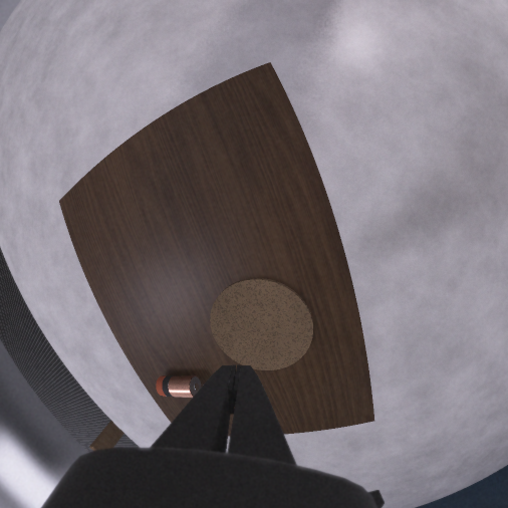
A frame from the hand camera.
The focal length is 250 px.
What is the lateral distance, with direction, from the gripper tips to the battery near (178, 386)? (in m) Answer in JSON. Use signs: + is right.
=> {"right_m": -0.076}
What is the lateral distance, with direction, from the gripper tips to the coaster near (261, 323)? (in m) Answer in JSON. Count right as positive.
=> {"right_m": 0.015}
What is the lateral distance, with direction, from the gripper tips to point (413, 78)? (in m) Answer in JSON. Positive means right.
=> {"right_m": 0.137}
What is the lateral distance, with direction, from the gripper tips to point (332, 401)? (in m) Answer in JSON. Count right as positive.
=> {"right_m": 0.095}
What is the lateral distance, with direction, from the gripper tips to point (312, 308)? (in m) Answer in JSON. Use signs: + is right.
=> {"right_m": 0.059}
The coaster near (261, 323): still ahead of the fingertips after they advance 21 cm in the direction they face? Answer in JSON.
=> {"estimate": false}
